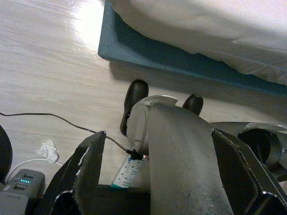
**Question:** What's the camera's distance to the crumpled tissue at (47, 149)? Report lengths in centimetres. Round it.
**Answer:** 61 centimetres

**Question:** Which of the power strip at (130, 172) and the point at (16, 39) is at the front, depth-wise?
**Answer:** The point at (16, 39)

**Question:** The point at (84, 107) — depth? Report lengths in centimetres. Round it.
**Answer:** 60 centimetres

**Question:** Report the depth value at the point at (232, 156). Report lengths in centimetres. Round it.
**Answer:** 9 centimetres

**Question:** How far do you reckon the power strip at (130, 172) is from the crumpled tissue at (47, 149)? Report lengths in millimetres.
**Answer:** 291 millimetres

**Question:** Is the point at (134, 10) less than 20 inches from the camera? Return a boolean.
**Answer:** True

